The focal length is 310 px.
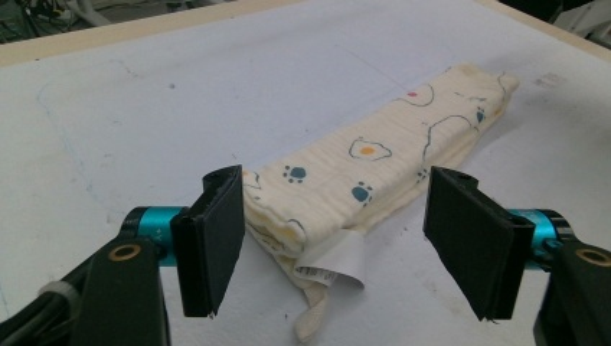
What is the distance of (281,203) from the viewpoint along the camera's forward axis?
172mm

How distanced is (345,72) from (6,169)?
287 millimetres

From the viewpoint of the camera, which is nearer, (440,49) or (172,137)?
(172,137)

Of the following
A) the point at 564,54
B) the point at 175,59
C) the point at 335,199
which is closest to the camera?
the point at 335,199

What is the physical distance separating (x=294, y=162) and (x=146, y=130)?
122 mm

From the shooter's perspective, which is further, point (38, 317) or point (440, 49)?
point (440, 49)

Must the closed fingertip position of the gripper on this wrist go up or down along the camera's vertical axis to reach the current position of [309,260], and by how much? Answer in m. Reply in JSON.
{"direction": "down", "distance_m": 0.040}

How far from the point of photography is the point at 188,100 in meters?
0.269

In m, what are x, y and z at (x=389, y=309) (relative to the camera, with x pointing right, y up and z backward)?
(0.047, -0.077, -0.176)

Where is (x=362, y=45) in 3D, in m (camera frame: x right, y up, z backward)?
(0.067, 0.152, -0.372)

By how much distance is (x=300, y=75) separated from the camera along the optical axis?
1.031ft

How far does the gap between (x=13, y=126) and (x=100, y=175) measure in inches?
3.33

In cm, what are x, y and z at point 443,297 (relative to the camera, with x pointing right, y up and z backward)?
(8.1, -7.4, -18.4)

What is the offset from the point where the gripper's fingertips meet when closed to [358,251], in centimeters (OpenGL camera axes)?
(2.1, -3.9, -7.0)

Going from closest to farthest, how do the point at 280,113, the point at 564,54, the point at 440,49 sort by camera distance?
1. the point at 280,113
2. the point at 440,49
3. the point at 564,54

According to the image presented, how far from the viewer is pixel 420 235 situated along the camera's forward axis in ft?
0.691

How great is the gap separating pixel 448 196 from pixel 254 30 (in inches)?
13.25

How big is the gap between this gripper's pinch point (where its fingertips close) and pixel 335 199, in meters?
0.066

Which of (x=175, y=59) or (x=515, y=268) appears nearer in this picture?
(x=515, y=268)

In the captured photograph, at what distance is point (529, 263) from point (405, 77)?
30.0 cm

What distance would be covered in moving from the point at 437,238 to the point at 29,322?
0.099 meters

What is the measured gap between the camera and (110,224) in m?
0.188

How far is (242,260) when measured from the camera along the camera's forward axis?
0.603ft

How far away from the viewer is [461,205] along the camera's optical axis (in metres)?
0.086

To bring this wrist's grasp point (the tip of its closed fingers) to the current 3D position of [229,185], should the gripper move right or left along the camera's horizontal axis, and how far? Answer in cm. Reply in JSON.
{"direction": "left", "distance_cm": 3.1}

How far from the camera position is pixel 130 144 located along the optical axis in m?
0.229

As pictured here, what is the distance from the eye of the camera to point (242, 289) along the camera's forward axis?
173 millimetres
